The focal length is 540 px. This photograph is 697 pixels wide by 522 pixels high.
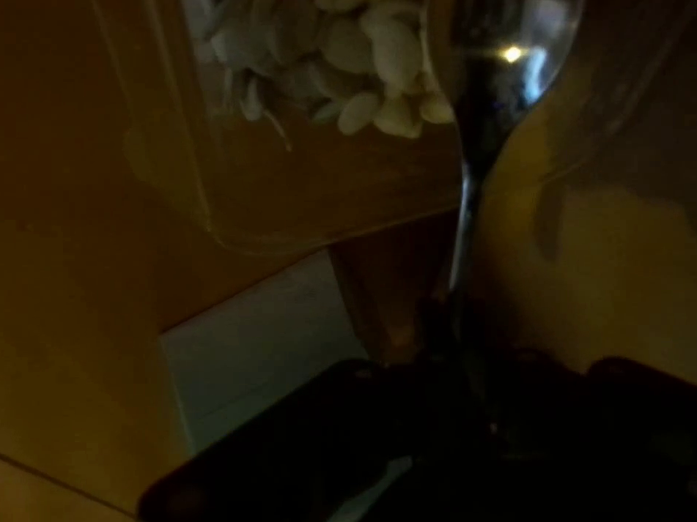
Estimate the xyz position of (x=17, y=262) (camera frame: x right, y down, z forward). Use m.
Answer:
(-0.133, 0.001, 0.219)

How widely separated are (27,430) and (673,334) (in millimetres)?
362

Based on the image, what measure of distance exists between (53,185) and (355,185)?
124 millimetres

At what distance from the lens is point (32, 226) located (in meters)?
0.206

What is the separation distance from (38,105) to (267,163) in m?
0.083

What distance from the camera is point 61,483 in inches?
17.50

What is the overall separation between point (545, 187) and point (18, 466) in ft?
1.295

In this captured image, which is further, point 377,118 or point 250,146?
point 250,146

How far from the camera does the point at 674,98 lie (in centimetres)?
15.5

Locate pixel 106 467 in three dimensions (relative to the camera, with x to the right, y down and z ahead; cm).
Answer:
(-20.1, 17.2, 45.2)

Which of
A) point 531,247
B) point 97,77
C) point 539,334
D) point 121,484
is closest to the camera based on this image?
point 97,77

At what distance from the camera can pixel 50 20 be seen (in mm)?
148

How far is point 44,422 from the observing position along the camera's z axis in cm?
34.1

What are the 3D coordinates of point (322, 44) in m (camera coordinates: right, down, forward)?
(-0.007, -0.059, 0.147)

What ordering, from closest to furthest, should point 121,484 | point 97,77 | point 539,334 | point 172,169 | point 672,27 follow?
point 672,27 → point 97,77 → point 172,169 → point 539,334 → point 121,484

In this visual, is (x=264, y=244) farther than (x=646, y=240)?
Yes

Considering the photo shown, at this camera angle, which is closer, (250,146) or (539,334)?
(250,146)

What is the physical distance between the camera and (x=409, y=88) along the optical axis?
159 millimetres

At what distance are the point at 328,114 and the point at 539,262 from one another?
133 millimetres

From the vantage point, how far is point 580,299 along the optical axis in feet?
0.752

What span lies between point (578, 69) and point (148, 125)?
147 millimetres

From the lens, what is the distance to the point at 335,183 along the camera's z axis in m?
0.249

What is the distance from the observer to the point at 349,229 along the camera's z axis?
11.26 inches
